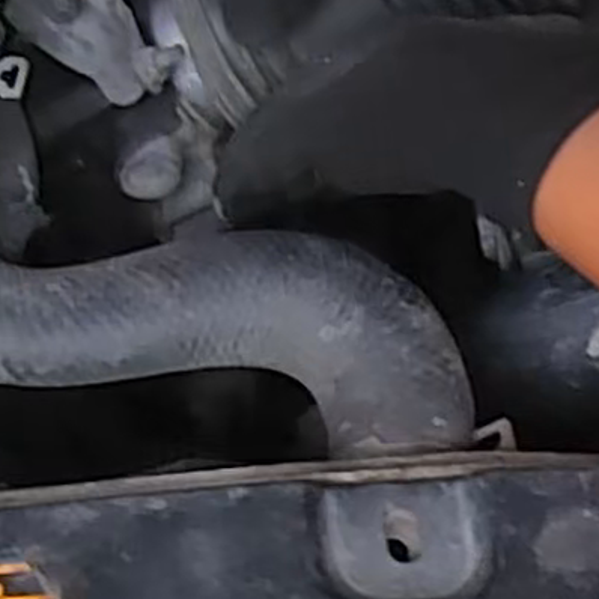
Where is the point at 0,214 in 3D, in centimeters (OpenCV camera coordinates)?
(-9.0, -2.5, 32.6)

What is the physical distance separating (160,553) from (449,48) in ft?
0.55

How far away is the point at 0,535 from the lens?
0.23 metres

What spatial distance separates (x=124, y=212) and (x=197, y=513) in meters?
0.19

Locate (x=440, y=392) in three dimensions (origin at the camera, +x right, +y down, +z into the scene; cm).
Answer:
(3.7, 2.4, 28.0)

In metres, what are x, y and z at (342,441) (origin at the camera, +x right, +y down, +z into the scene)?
(0.011, 0.038, 0.280)

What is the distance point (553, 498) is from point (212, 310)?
11.1cm

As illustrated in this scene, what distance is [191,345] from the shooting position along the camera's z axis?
0.979 feet

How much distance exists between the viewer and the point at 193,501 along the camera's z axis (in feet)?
0.76

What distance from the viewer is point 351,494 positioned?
9.38 inches

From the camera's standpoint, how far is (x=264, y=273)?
0.30m

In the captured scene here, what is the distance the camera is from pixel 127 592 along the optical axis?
0.712ft

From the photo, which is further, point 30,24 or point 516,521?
point 30,24

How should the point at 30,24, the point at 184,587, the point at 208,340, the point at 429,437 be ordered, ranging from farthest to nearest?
the point at 30,24 → the point at 208,340 → the point at 429,437 → the point at 184,587

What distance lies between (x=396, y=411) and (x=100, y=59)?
152 mm

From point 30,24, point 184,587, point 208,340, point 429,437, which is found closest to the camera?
point 184,587

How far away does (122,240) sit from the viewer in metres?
0.41

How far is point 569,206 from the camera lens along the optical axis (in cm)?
27.1

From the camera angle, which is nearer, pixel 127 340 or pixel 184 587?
pixel 184 587

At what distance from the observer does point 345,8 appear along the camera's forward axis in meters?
0.34

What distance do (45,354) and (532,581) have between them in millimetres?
143

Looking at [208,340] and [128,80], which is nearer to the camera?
[208,340]

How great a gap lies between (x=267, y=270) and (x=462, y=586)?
0.11m
